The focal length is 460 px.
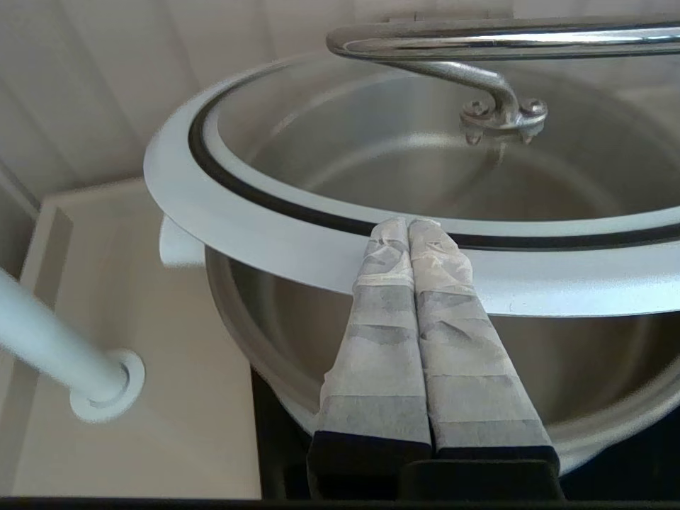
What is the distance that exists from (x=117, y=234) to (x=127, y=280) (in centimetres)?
6.1

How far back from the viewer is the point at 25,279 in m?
0.417

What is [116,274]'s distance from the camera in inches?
17.25

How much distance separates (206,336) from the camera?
1.267 feet

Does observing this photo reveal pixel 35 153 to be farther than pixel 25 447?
Yes

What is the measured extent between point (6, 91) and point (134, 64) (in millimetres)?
112

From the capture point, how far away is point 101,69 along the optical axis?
41.4 centimetres

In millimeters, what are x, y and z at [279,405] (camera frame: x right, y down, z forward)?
(-44, 110, 341)

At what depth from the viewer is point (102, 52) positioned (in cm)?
40.3

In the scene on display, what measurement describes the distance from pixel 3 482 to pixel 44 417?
47 mm

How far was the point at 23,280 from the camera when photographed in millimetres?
416

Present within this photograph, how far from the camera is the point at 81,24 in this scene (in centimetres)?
38.4

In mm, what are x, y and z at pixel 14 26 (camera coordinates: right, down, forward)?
(-253, -178, 381)

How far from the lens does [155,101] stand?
1.447ft

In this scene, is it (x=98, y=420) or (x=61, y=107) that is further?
(x=61, y=107)

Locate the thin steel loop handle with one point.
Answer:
[551, 40]

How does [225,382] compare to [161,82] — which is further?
[161,82]

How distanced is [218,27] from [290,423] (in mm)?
329
